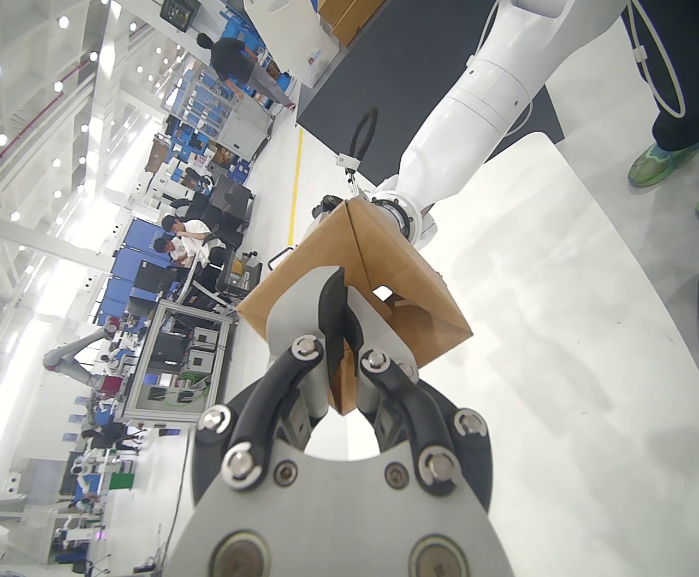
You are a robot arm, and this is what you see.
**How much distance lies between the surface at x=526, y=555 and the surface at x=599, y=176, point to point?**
~1.27 meters

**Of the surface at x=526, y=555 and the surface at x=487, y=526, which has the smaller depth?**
the surface at x=487, y=526

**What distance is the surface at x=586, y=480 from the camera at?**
~0.30 meters

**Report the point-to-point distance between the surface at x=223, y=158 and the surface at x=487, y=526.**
~8.08 meters

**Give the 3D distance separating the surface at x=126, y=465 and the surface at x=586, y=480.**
~8.13 meters

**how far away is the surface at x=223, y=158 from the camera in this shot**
~6.63 meters

